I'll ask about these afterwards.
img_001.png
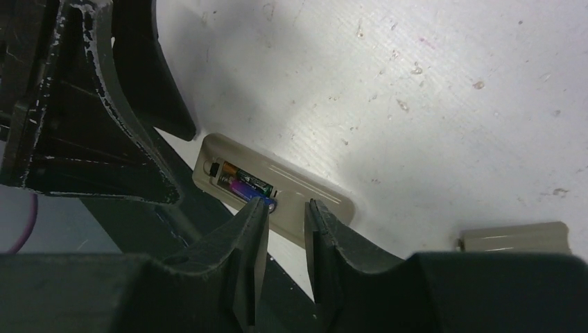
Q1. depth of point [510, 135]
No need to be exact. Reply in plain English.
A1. Maybe 7 inches.

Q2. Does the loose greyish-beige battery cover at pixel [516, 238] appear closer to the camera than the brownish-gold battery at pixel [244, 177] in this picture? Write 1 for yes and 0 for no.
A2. 1

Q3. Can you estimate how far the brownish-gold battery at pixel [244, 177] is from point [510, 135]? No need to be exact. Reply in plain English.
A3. Straight line: 7 inches.

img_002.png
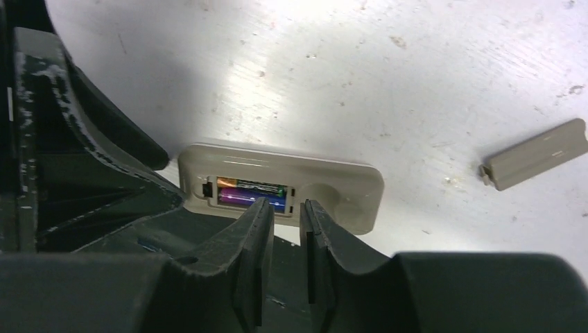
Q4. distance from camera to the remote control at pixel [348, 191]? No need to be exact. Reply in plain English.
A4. Around 7 inches.

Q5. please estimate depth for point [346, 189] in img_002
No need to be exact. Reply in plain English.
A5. It's roughly 7 inches from the lens.

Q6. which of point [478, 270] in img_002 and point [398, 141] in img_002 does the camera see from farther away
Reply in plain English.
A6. Point [398, 141] in img_002, by depth.

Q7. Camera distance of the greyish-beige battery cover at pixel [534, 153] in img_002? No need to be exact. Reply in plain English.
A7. That's 7 inches.

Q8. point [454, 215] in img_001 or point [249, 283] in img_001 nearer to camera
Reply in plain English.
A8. Point [249, 283] in img_001.

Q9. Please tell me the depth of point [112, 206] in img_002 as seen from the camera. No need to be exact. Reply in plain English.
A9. I'd say 6 inches.

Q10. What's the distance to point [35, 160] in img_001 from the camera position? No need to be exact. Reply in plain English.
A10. Its depth is about 6 inches.

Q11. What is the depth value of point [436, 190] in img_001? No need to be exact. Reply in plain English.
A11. Approximately 8 inches.

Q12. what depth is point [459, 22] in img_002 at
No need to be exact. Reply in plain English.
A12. Roughly 6 inches.

